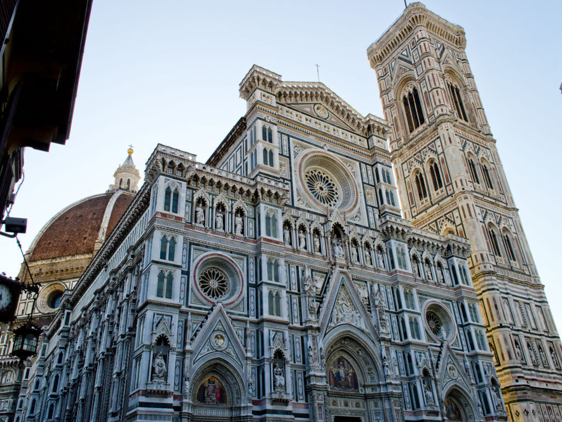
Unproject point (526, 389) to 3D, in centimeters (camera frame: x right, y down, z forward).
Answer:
(1642, 1194, 3275)

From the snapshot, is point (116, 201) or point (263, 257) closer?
point (263, 257)

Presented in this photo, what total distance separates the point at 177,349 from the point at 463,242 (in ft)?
74.3

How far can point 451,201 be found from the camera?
1615 inches

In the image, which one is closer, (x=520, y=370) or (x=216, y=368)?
(x=216, y=368)

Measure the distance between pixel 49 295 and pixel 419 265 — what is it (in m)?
44.6

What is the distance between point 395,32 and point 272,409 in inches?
1741

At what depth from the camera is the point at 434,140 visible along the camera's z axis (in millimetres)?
44518

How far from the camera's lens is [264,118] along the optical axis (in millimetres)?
29597

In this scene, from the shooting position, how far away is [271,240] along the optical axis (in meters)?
25.3

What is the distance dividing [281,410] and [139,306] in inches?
303

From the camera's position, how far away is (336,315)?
85.0 feet

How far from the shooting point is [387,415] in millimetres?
24561

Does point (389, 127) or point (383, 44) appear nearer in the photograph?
point (389, 127)

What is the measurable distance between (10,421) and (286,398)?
3863 cm

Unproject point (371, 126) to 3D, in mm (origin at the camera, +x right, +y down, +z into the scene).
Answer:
(6527, -6138, 35237)

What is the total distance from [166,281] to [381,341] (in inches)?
487

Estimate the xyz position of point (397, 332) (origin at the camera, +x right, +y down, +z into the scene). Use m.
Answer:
(6.60, 6.91, 27.74)

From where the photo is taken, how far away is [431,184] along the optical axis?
4370cm

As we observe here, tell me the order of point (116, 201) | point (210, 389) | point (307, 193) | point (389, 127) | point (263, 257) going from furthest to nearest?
point (116, 201) → point (389, 127) → point (307, 193) → point (263, 257) → point (210, 389)

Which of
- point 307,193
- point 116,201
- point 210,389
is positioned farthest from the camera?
point 116,201

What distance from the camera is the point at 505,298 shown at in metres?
36.5

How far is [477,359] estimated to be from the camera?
2975cm
